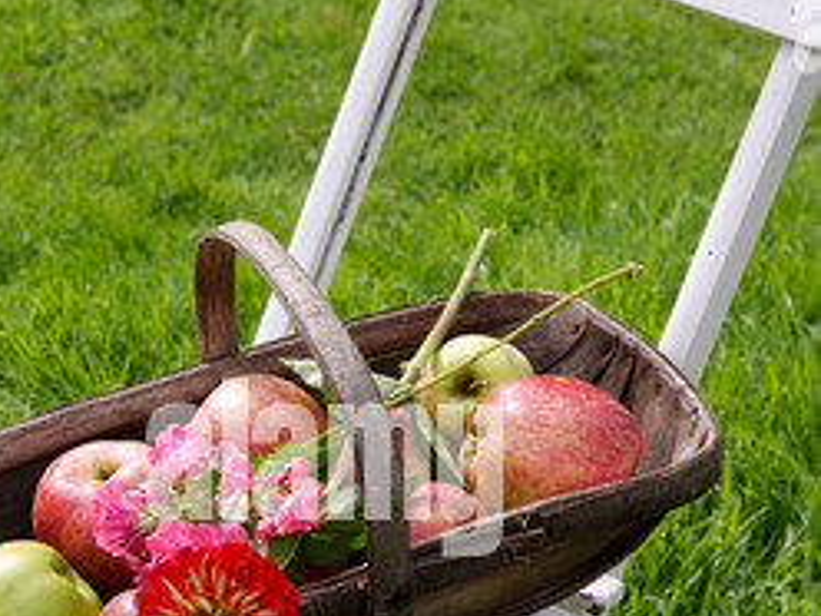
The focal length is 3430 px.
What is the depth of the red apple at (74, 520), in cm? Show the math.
Opposite edges: (104, 440), (104, 601)
Real span ≈ 7.7 cm
Apparent span = 601 - 440 = 161 px
Distance from the camera = focal length · real span / apparent span = 3430 · 7.7 / 161 = 164.0 cm
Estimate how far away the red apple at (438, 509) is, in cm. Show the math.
Opposite edges: (406, 514), (479, 514)
Real span ≈ 3.5 cm
Apparent span = 479 - 406 = 73 px
Distance from the camera = focal length · real span / apparent span = 3430 · 3.5 / 73 = 164.5 cm
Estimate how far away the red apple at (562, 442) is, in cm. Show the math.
Opposite edges: (465, 442), (641, 442)
Real span ≈ 8.5 cm
Apparent span = 641 - 465 = 176 px
Distance from the camera = focal length · real span / apparent span = 3430 · 8.5 / 176 = 165.7 cm
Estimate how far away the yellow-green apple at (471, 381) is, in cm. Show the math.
Opposite edges: (432, 423), (517, 347)
Real span ≈ 5.7 cm
Apparent span = √((517 - 432)² + (423 - 347)²) = 114 px
Distance from the camera = focal length · real span / apparent span = 3430 · 5.7 / 114 = 171.5 cm
